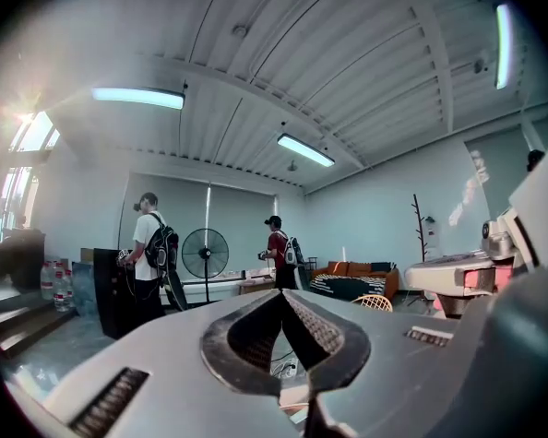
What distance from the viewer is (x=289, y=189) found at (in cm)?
402.2

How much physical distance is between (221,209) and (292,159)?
1.941 metres

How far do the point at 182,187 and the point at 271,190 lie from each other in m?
2.220

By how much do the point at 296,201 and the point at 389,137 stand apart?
9.276 ft

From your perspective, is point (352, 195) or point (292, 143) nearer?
point (292, 143)

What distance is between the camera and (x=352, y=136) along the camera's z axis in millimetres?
2068

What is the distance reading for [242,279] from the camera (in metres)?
2.997

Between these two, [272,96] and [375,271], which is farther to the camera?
[375,271]

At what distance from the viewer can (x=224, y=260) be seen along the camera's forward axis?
2.281m

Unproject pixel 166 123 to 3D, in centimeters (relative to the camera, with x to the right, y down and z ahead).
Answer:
(-169.0, -149.5, 162.7)

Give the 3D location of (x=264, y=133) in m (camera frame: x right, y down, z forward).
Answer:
(-0.170, -1.426, 2.104)

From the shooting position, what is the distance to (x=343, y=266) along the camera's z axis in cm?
285.8

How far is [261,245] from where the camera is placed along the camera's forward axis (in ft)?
11.199

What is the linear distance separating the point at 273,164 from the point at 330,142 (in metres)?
1.393

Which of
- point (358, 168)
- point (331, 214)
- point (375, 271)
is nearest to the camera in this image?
point (375, 271)

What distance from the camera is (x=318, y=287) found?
2.763 meters

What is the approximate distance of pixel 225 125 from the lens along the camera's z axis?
1.900 meters

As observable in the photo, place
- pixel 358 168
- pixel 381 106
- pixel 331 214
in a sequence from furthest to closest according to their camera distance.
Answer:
pixel 331 214 > pixel 358 168 > pixel 381 106

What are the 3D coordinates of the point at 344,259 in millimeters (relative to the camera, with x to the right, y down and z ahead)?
(1678, 973, 3023)

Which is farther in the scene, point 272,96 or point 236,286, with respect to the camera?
point 236,286

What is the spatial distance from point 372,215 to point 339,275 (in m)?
1.514

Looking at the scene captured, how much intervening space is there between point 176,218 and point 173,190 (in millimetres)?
604

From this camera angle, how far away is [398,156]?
7.000ft
